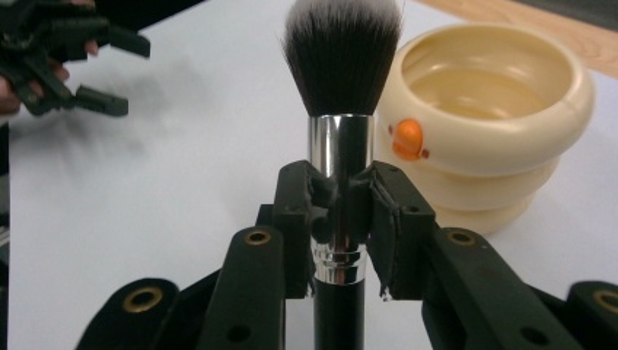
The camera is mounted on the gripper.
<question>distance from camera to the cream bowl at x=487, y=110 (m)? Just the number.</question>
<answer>0.209</answer>
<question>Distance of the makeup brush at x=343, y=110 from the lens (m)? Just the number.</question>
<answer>0.090</answer>
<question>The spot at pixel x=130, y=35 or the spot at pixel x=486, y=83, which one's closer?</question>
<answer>spot at pixel x=486, y=83</answer>
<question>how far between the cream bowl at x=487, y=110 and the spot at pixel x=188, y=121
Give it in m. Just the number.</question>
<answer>0.274</answer>
